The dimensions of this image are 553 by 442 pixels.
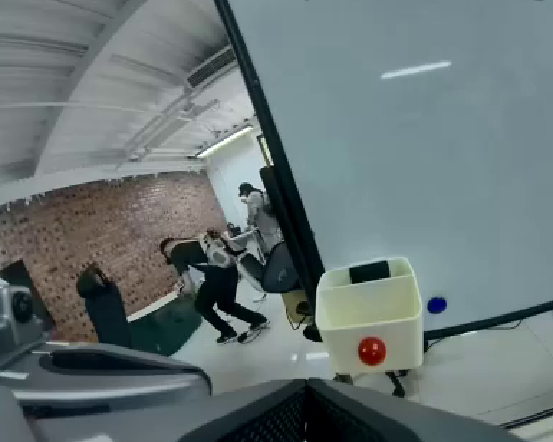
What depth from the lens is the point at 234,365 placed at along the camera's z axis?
64.42 inches

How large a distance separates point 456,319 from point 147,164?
207.87 inches

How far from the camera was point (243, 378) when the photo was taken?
4.683ft

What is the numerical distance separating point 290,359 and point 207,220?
428.5 cm

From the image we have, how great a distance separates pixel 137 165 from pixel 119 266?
2.061 m

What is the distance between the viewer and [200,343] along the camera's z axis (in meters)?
2.297

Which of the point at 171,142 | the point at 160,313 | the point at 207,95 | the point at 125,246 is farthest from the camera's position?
the point at 171,142

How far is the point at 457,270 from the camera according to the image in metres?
0.238

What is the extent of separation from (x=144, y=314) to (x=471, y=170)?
10.388 feet

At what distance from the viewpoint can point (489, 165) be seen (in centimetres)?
20.1

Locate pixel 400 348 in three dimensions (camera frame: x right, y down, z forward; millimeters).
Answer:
(131, 131, 179)

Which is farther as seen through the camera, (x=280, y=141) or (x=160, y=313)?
(x=160, y=313)

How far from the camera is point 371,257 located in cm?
28.2

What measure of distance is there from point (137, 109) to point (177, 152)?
2110 millimetres

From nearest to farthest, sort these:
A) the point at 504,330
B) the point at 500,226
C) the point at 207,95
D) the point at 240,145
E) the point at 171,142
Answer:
the point at 500,226 < the point at 504,330 < the point at 207,95 < the point at 171,142 < the point at 240,145

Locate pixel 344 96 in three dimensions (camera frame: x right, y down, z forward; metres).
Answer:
(0.078, -0.157, 0.254)

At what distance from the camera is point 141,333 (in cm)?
227.1

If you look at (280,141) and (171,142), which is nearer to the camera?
(280,141)

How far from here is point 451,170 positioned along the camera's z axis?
0.222 metres

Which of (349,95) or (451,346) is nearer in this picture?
(349,95)

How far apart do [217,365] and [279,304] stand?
0.935 metres

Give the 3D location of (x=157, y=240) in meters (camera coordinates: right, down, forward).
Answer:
(-2.287, 0.293, 3.990)

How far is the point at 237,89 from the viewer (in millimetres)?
3069
